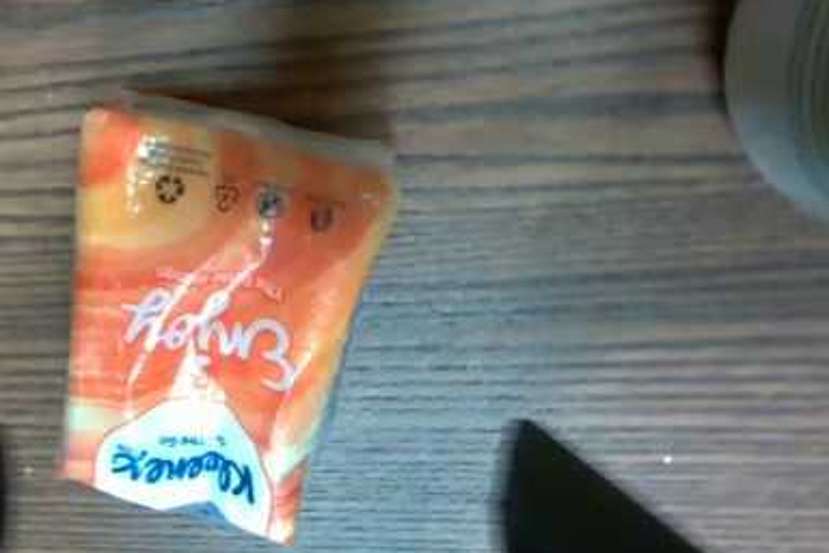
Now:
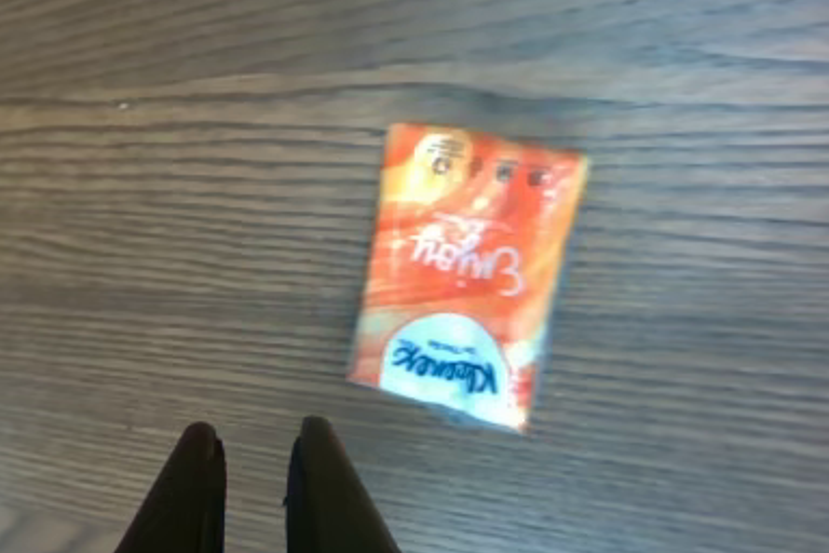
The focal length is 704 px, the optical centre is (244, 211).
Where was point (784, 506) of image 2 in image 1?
[425, 483]
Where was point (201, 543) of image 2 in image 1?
on the gripper
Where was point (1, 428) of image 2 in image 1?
out of view
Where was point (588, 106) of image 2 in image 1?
[139, 9]
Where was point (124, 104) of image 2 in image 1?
out of view
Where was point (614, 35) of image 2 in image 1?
out of view
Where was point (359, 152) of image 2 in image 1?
out of view
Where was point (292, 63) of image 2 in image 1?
out of view
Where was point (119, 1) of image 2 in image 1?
out of view
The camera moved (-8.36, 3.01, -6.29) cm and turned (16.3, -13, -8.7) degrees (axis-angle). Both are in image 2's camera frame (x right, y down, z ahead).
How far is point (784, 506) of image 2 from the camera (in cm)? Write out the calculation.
In image 1: (425, 483)
Lens distortion: too large to triangulate
Estimated depth ≈ 18.3 cm
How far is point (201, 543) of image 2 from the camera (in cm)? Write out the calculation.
In image 1: it moves with the camera, so can't triangulate
Estimated depth ≈ 6.4 cm
